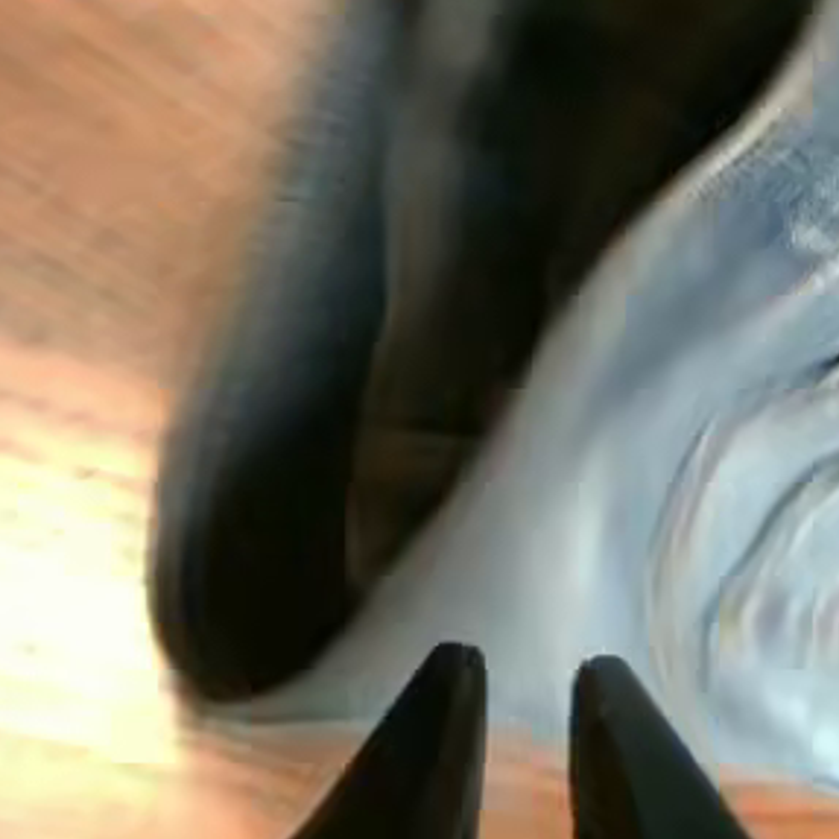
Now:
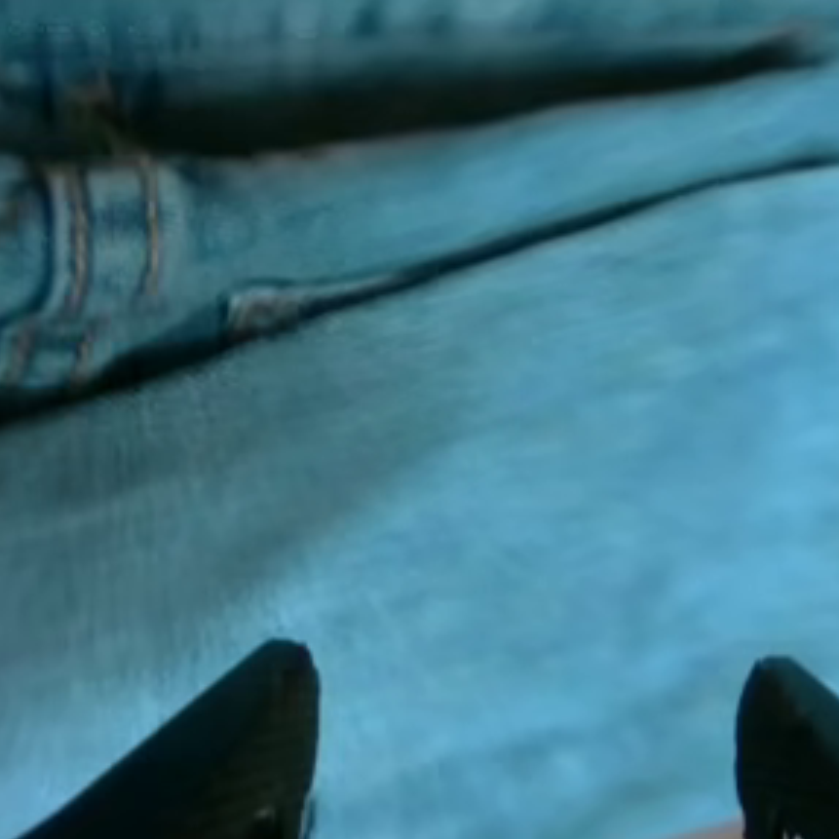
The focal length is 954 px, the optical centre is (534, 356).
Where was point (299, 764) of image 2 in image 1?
on the gripper
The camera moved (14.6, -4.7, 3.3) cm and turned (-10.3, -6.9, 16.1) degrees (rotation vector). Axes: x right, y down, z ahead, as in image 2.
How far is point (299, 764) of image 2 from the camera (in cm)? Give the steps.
In image 1: it moves with the camera, so can't triangulate
Depth by eye ≈ 9.2 cm
